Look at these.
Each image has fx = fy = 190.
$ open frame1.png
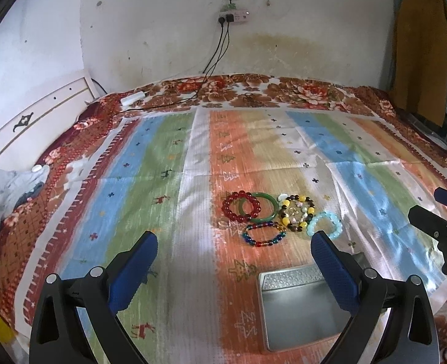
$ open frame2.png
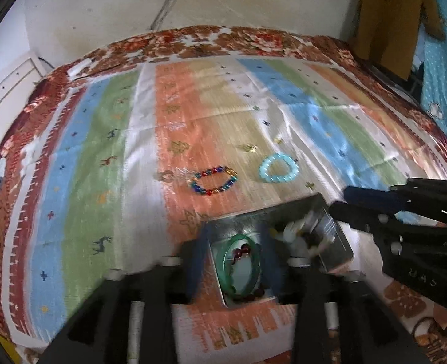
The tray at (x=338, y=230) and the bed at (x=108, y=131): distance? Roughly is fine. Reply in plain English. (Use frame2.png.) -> 0.45 m
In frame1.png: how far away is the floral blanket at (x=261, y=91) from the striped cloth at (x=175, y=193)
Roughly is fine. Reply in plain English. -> 0.74 m
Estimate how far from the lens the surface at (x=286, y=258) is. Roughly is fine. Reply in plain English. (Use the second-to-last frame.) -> Estimated at 0.25 m.
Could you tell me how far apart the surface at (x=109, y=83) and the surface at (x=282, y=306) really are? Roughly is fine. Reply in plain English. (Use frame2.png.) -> Just about 0.75 m.
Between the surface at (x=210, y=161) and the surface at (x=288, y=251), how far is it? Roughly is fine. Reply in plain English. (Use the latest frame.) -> 0.25 m
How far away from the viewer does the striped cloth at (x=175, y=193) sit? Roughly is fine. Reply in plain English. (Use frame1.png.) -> Estimated at 0.37 m.
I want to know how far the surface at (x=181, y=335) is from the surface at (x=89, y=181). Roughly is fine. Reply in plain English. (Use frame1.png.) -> The distance is about 0.43 m.
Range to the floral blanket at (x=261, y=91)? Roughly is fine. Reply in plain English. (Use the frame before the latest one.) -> I'd estimate 0.86 m.
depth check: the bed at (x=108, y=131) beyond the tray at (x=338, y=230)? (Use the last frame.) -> yes
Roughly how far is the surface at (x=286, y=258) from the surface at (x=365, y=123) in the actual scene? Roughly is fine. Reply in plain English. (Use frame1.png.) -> Best guess: 0.83 m.
